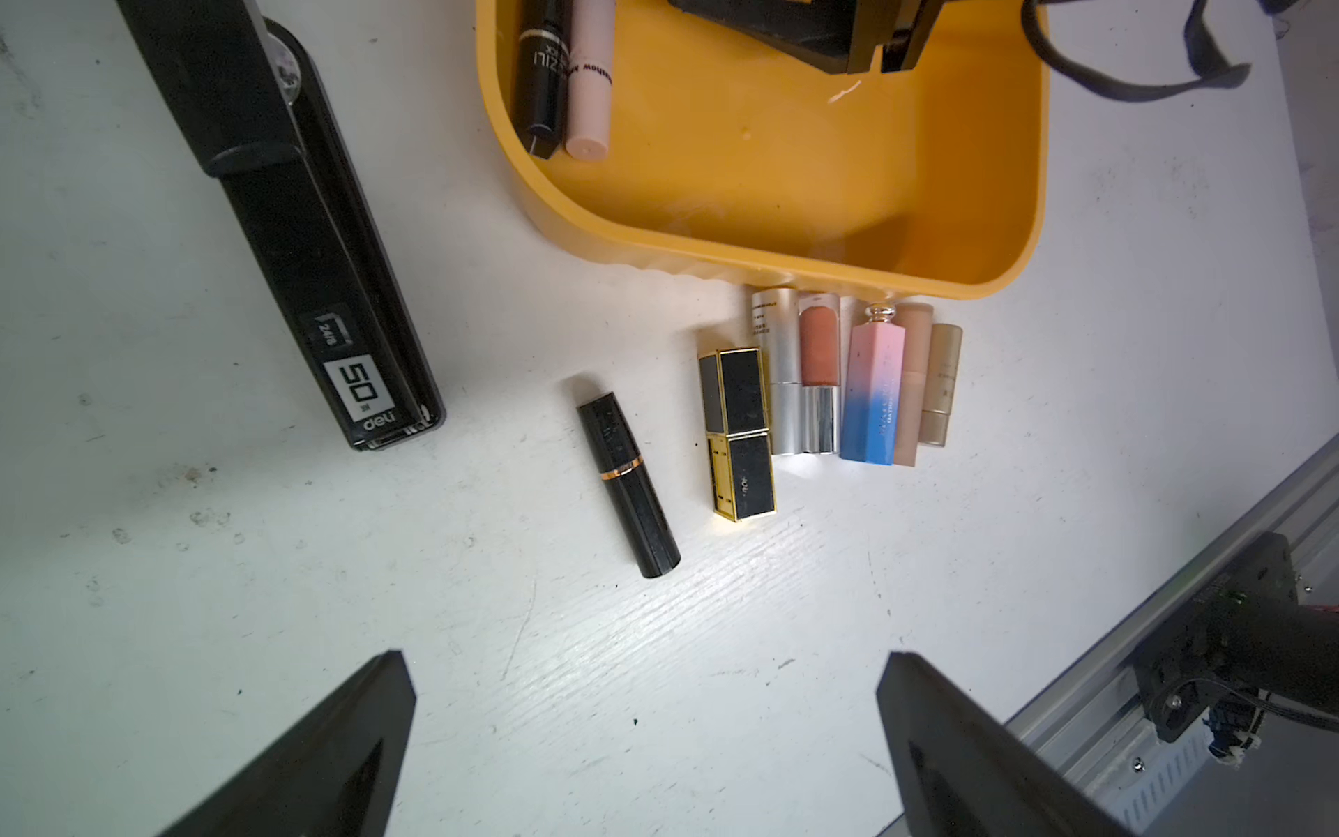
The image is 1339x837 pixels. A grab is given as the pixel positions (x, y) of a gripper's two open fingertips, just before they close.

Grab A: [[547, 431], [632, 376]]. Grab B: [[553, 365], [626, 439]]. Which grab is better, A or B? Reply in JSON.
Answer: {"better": "A", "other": "finger_hits_object"}

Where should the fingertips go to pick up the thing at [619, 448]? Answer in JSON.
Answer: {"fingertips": [[584, 506], [664, 463]]}

